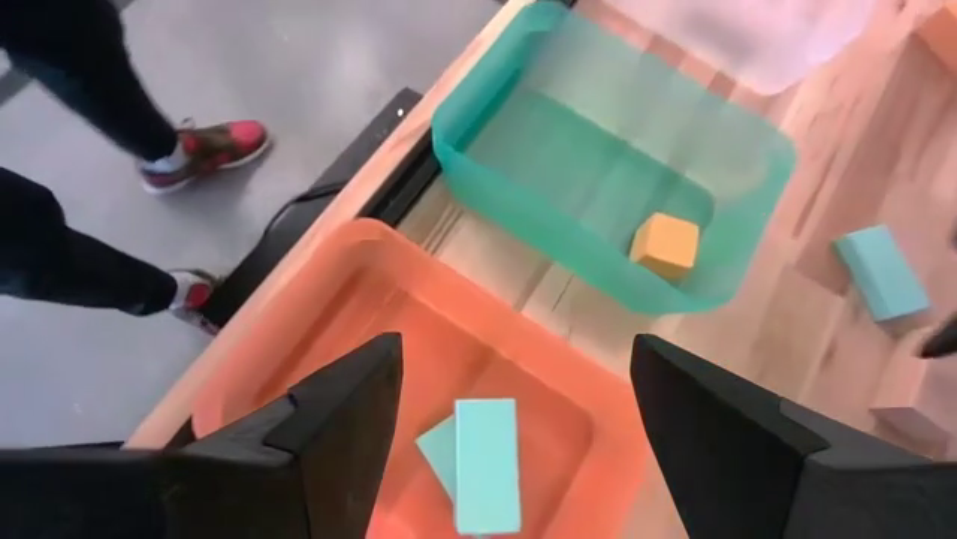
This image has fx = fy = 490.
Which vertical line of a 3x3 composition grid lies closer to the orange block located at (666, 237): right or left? Right.
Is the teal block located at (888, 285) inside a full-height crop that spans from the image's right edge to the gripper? Yes.
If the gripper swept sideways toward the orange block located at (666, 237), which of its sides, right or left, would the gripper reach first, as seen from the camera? Left.
